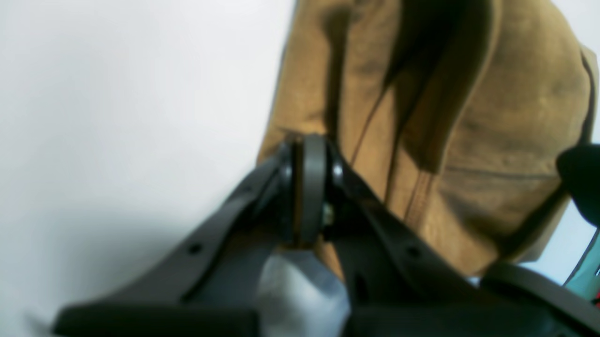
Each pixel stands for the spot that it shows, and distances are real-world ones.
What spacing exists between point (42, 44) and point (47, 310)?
0.386 ft

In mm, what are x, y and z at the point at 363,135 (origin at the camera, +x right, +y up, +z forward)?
(31, 19, 135)

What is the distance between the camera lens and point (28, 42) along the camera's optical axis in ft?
0.265

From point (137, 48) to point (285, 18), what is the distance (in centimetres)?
5.7

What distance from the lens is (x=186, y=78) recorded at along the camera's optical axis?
0.098m

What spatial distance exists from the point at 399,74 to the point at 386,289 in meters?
0.112

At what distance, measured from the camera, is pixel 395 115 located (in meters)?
0.140

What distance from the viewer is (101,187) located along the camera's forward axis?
10.4 cm

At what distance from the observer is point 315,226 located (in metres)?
0.102

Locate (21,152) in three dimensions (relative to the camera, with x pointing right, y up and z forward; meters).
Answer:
(-0.103, 0.007, 0.090)

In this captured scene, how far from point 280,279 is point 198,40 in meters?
0.129

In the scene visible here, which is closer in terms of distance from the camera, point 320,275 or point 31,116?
point 31,116

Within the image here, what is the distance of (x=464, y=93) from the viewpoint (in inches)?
5.17

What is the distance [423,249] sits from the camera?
0.065 metres

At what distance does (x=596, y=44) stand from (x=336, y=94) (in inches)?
7.58

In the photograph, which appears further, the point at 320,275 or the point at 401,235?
the point at 320,275

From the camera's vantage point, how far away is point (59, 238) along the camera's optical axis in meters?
0.106

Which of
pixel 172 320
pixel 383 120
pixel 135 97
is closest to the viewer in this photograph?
pixel 172 320

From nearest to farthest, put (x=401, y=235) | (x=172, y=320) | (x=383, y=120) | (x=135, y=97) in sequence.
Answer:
1. (x=172, y=320)
2. (x=401, y=235)
3. (x=135, y=97)
4. (x=383, y=120)

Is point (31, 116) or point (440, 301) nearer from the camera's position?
point (440, 301)

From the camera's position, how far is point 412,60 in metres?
0.135

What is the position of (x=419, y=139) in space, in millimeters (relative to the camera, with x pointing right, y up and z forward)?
(64, 18, 144)

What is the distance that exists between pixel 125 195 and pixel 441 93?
0.161 meters
